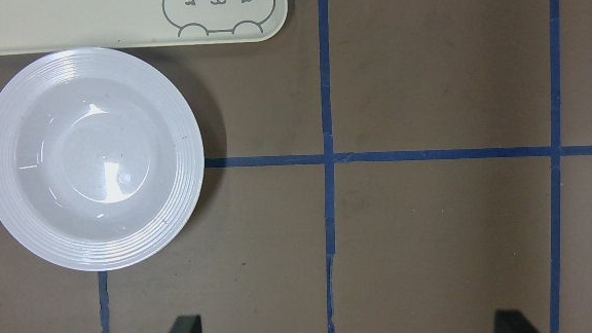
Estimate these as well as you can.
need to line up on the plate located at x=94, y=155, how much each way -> Left 9.4 in, up 0.6 in.
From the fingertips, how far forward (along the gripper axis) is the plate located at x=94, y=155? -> Approx. 13.5 in.
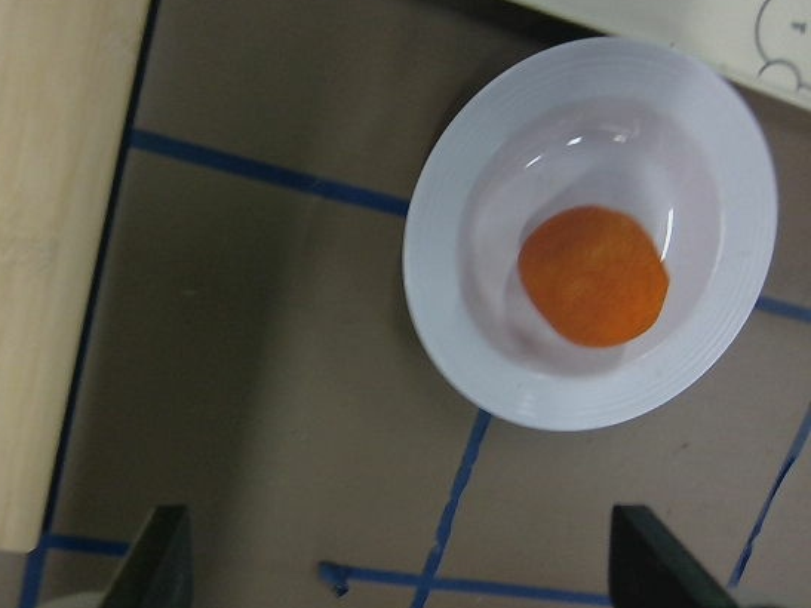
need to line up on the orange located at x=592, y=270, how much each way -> Right 4.4 in, up 1.6 in.
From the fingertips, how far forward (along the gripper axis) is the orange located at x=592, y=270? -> Approx. 7.4 in.
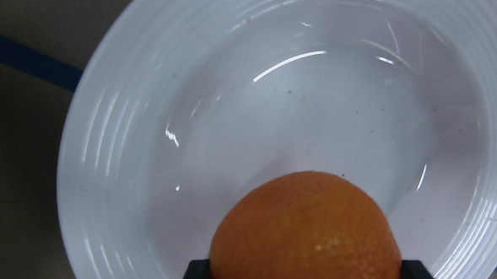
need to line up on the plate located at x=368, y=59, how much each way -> Right 1.3 in, up 3.6 in.
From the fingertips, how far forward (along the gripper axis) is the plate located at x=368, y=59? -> Approx. 1.3 in.
